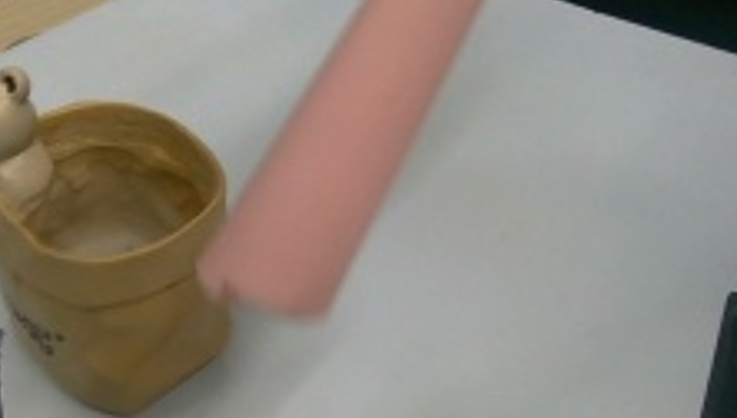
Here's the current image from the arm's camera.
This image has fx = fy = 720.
camera-to-point at (x=356, y=403) distance = 9.9 inches
depth of the point at (x=44, y=310) = 7.9 inches
the point at (x=330, y=1) depth = 18.9 inches
the point at (x=34, y=160) range from camera = 8.0 inches
depth reading for the point at (x=154, y=283) = 7.8 inches
